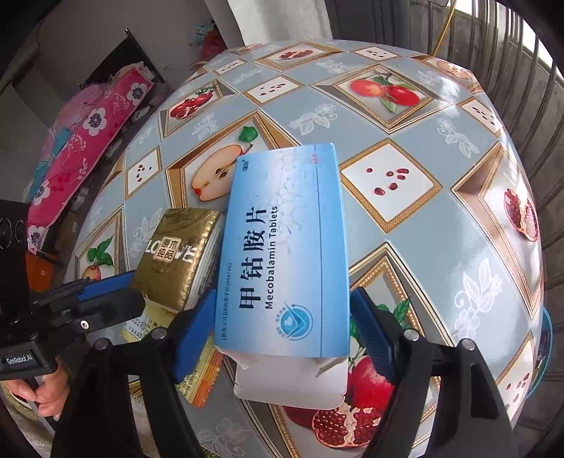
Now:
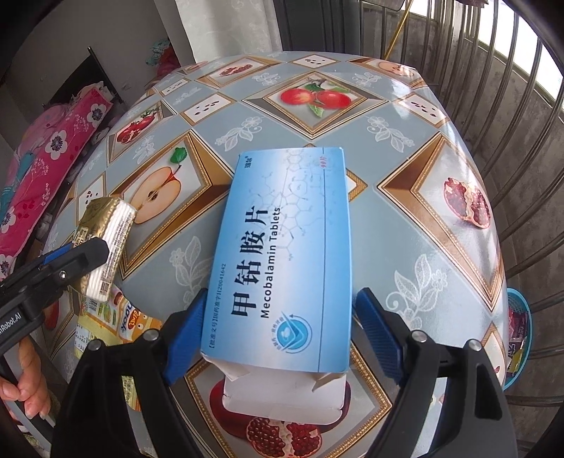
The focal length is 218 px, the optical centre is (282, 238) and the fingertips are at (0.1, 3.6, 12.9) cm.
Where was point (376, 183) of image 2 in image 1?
[450, 186]
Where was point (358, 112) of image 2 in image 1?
[428, 112]
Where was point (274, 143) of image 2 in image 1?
[352, 134]
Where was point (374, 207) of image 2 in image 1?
[447, 210]
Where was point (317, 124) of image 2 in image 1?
[392, 119]
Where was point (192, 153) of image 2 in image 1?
[264, 134]
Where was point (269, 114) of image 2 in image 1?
[342, 103]
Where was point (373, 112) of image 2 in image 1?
[441, 114]
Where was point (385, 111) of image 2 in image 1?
[451, 114]
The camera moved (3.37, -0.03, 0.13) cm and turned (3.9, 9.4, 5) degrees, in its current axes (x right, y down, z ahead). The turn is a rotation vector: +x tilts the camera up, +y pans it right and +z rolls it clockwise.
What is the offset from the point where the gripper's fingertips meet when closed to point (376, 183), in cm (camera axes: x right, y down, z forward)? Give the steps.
In image 1: (450, 186)
Lens distortion: too large to triangulate
Estimated depth ≈ 15.2 cm
Right of the camera ≈ 7.3 cm
Down from the camera ≈ -4.2 cm
Offset = (right, down, depth) − fingertips = (7.3, -4.2, 15.2) − (0.1, 3.6, 12.9) = (7.2, -7.8, 2.3) cm
Between the fingers? no
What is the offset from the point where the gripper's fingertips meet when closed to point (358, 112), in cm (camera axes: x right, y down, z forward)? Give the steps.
In image 1: (428, 112)
Lens distortion: too large to triangulate
Estimated depth ≈ 19.6 cm
Right of the camera ≈ 8.3 cm
Down from the camera ≈ -13.6 cm
Offset = (right, down, depth) − fingertips = (8.3, -13.6, 19.6) − (0.1, 3.6, 12.9) = (8.2, -17.2, 6.7) cm
Between the fingers? no
